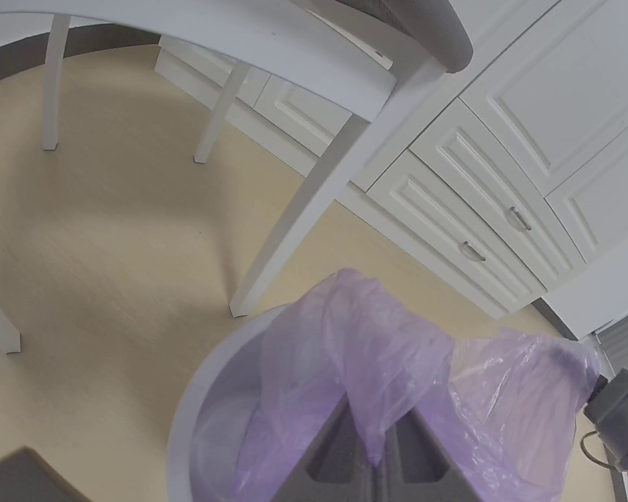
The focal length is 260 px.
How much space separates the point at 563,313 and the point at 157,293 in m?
2.372

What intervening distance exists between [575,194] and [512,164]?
254 millimetres

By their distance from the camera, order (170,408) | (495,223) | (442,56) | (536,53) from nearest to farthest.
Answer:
(442,56)
(170,408)
(536,53)
(495,223)

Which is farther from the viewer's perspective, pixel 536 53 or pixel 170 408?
pixel 536 53

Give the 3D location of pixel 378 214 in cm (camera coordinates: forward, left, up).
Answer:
(76.5, -19.6, 11.5)

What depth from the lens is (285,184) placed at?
2.274 ft

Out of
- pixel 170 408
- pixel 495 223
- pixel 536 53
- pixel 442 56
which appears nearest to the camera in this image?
pixel 442 56

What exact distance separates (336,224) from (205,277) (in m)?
0.394

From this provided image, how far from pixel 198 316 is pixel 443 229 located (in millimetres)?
681

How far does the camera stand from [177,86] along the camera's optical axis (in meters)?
0.698

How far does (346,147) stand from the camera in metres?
0.200

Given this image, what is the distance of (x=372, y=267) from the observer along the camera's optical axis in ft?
2.189

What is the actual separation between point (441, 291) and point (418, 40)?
31.89 inches

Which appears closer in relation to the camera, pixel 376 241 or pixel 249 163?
pixel 249 163

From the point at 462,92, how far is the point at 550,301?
1.762 meters

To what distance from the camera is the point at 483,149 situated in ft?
1.720

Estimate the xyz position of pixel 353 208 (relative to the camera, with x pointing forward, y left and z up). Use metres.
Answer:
(0.779, -0.121, 0.133)

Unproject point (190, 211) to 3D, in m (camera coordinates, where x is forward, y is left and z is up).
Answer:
(0.484, 0.241, 0.076)

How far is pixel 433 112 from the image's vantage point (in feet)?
1.718

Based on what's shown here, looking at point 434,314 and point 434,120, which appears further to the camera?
point 434,314

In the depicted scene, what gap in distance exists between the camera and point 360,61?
5.38 inches

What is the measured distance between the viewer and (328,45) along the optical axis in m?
0.122

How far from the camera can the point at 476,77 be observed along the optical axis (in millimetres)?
439
